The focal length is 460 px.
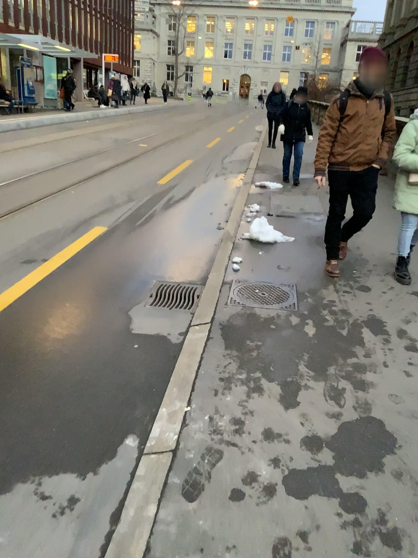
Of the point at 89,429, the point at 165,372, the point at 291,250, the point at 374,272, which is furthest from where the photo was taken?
the point at 291,250

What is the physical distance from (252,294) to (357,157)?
138 centimetres

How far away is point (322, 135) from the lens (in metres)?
3.77

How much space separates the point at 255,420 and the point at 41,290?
2.25 meters

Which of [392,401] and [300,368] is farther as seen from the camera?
[300,368]

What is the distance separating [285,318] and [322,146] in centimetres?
151

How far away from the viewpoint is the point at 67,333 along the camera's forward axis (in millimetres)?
3057

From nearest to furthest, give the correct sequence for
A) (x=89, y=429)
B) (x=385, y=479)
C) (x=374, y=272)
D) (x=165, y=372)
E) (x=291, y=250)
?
1. (x=385, y=479)
2. (x=89, y=429)
3. (x=165, y=372)
4. (x=374, y=272)
5. (x=291, y=250)

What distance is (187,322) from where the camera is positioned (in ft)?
10.7

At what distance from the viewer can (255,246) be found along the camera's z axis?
4.71m

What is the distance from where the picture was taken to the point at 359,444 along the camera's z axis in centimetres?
205

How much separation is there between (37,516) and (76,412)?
613mm

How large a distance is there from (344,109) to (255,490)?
2988mm

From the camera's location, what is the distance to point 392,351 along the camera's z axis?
2805mm

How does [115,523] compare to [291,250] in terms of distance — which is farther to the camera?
[291,250]

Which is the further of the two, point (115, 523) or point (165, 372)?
point (165, 372)

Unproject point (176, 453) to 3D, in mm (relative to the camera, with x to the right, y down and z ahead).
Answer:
(-135, 768, 1973)

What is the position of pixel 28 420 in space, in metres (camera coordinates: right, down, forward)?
(-0.87, 0.71, 2.24)

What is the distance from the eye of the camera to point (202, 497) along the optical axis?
69.2 inches

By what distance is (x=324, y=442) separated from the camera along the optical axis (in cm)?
205

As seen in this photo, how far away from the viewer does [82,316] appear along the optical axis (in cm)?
330

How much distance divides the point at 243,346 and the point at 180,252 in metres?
2.03

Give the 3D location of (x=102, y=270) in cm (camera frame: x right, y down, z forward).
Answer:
(-95, -2, 416)
